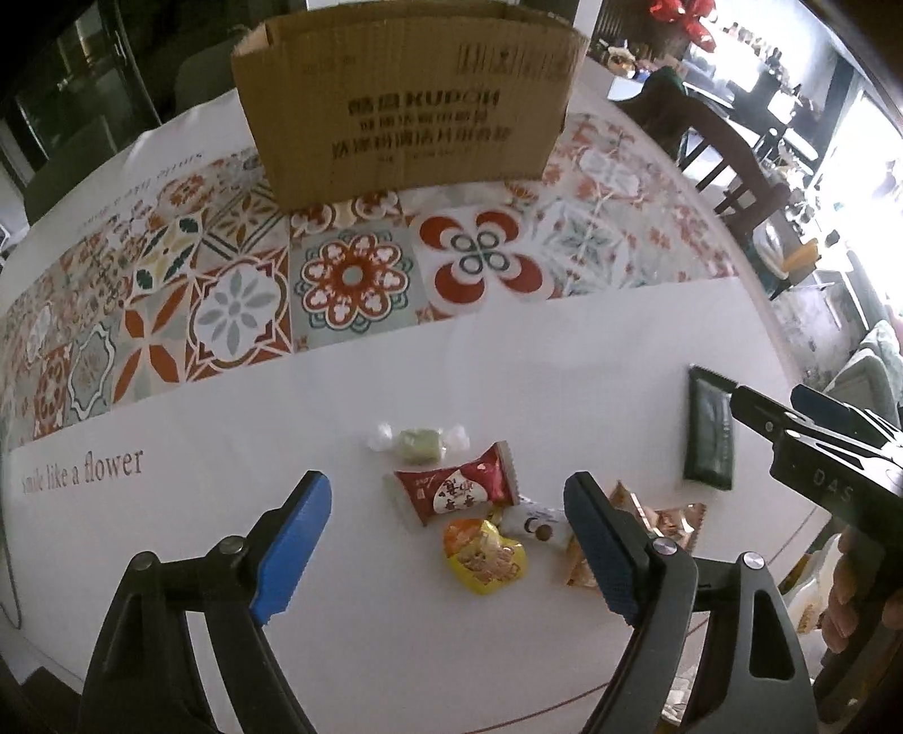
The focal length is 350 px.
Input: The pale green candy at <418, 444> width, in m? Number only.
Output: 0.024
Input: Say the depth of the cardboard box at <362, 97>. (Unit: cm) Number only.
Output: 15.6
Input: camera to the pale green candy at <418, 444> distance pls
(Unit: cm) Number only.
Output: 17.7
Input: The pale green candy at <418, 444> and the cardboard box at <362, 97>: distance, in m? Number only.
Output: 0.213
